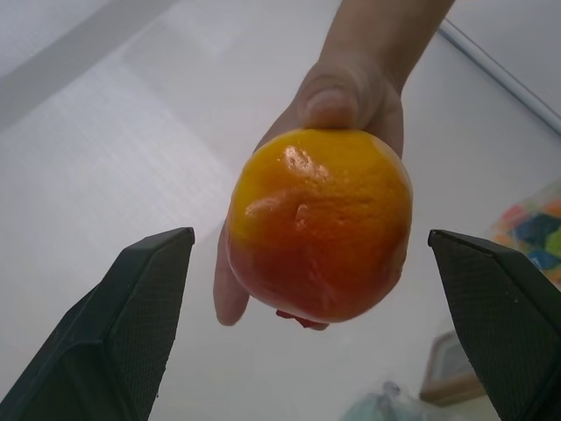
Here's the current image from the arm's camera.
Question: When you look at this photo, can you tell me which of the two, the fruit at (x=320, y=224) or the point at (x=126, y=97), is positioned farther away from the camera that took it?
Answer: The point at (x=126, y=97)

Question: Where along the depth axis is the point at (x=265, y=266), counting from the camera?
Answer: 3.9 in

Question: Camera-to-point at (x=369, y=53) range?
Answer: 7.1 in

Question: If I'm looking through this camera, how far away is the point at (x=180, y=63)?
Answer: 21.0 in

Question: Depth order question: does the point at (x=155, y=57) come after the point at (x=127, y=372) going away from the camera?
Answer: Yes

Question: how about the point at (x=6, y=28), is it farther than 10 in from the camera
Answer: Yes

